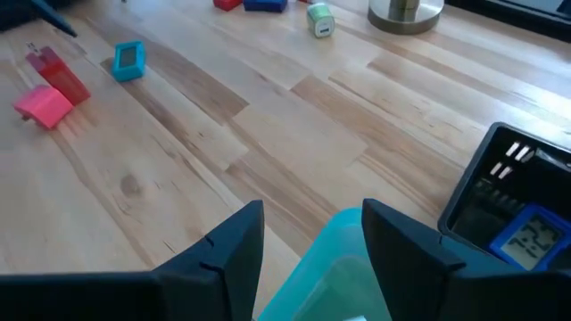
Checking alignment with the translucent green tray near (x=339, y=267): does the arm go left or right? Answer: right
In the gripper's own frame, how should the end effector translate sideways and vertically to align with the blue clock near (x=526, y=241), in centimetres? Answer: 16.2 centimetres right / 7.5 centimetres down
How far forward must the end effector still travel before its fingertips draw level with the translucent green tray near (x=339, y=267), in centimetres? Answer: 8.6 centimetres
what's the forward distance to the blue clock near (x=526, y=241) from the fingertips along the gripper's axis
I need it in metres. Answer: 0.081 metres
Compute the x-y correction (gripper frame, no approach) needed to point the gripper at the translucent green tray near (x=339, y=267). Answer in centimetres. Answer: 2.6 centimetres right / 10.2 centimetres down
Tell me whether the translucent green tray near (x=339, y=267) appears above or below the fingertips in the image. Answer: below
